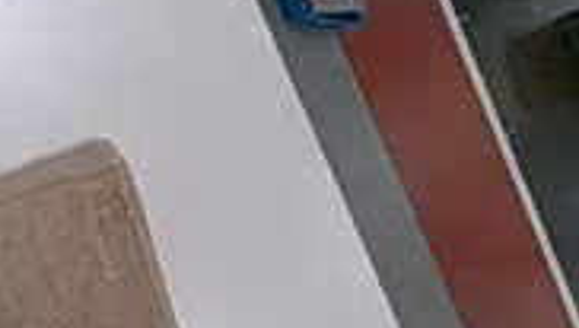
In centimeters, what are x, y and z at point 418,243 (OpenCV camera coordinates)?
(38.1, 24.6, 227.2)

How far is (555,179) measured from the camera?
3.366 m

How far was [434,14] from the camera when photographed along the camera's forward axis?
282.9cm

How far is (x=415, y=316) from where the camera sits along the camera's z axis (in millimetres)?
2148

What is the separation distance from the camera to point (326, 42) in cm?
215.0

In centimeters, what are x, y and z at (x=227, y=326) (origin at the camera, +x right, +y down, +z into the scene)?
(-3.6, 9.1, 38.9)

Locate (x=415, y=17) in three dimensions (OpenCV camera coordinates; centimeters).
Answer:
(44.3, -54.1, 269.0)

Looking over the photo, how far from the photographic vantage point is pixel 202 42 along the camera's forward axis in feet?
1.417

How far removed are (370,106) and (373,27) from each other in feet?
1.054

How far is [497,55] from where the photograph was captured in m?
3.242

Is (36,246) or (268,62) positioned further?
(268,62)

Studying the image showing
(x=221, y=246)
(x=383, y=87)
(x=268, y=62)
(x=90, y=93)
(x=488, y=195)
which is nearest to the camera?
(x=90, y=93)

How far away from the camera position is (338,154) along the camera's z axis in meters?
2.051

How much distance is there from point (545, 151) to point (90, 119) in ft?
10.693

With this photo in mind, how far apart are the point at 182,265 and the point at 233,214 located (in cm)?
5.5

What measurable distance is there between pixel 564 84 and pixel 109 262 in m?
3.820

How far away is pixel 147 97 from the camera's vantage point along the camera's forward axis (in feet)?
1.259

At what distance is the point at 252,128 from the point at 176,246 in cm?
10.9

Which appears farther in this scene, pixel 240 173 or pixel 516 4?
pixel 516 4

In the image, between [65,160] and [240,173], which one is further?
[240,173]

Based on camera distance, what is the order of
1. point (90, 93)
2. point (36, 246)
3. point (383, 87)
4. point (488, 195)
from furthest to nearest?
point (488, 195) > point (383, 87) > point (90, 93) > point (36, 246)

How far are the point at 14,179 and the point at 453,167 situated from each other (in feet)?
7.867

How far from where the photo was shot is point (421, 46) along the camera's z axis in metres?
2.670
